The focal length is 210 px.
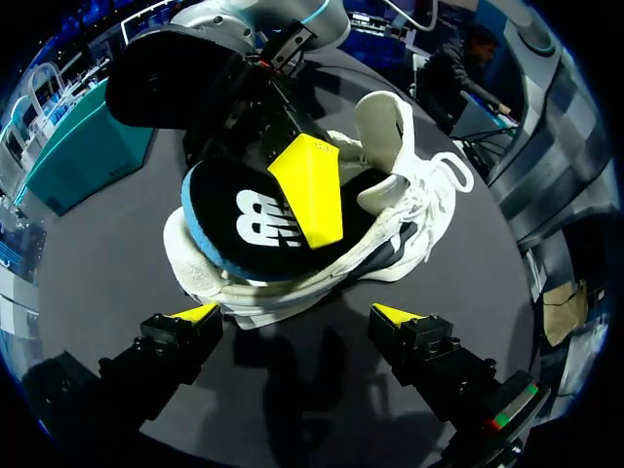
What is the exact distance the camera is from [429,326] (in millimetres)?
67

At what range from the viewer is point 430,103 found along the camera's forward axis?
107.2 cm

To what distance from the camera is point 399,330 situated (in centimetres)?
7.6

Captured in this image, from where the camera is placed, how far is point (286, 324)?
0.582 ft

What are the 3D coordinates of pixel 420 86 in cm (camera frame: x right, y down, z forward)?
(83.8, -107.3, 104.1)

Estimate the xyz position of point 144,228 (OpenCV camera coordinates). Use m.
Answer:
(-0.208, -0.006, 0.208)

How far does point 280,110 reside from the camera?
0.257ft

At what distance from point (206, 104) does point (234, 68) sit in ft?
0.092

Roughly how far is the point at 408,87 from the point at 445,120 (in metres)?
0.449

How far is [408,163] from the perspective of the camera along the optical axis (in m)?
0.078

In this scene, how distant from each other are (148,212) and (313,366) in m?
0.271

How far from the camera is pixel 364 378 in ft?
0.510

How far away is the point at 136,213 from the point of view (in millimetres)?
217

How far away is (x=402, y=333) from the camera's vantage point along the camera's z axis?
73 millimetres

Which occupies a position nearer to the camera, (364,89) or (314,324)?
(314,324)

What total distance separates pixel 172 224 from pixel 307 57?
0.714 meters

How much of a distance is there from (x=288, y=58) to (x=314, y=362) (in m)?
0.227

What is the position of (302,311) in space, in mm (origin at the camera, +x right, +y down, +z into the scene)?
(-3, 73, 183)

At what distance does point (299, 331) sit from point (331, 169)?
0.151 meters

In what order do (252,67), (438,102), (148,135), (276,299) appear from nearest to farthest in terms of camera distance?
(252,67) → (276,299) → (148,135) → (438,102)

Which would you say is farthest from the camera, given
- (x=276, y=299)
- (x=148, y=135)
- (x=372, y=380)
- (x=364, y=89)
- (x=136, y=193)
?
(x=364, y=89)

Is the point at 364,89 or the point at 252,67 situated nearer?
the point at 252,67

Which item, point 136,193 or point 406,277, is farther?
point 136,193
